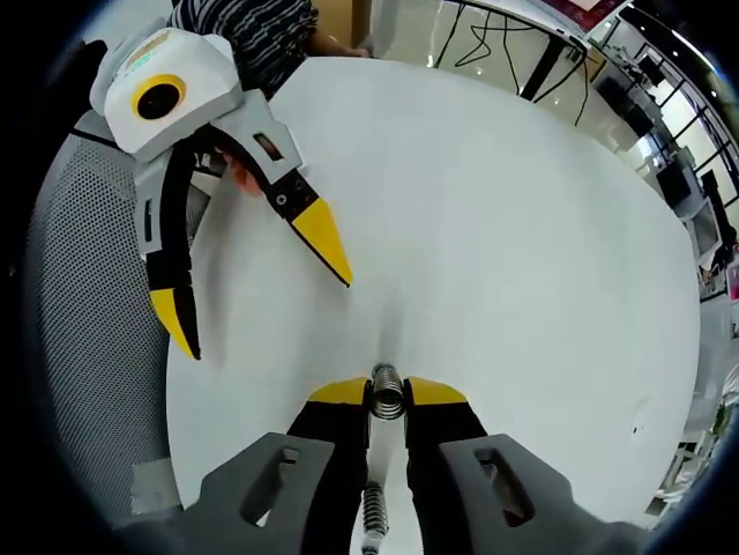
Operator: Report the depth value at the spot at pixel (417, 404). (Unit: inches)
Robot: about 3.2 inches
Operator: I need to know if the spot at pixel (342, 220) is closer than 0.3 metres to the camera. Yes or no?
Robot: yes
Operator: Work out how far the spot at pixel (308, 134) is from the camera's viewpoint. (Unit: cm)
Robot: about 21.3 centimetres
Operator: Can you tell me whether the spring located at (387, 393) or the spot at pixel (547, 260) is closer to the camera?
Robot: the spring located at (387, 393)
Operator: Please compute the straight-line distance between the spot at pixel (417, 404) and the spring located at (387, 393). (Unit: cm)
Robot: about 2.4 centimetres
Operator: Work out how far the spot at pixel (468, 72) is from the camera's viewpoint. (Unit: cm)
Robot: about 51.8 centimetres
